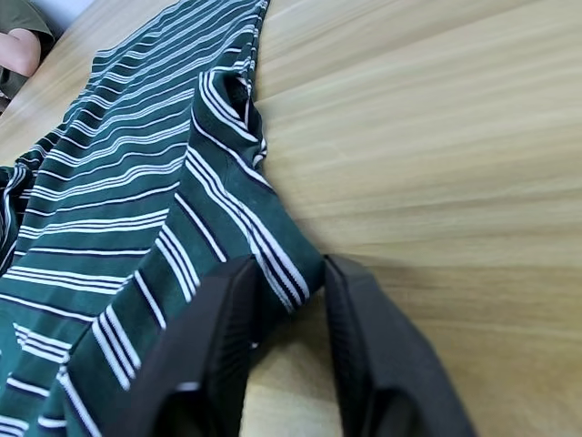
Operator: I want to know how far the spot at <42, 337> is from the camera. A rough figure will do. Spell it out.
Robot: fourteen centimetres
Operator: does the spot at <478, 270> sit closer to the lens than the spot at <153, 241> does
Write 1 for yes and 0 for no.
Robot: 1
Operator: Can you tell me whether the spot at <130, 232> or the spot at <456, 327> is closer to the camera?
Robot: the spot at <456, 327>
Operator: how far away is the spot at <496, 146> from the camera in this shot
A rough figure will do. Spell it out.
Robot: eight centimetres
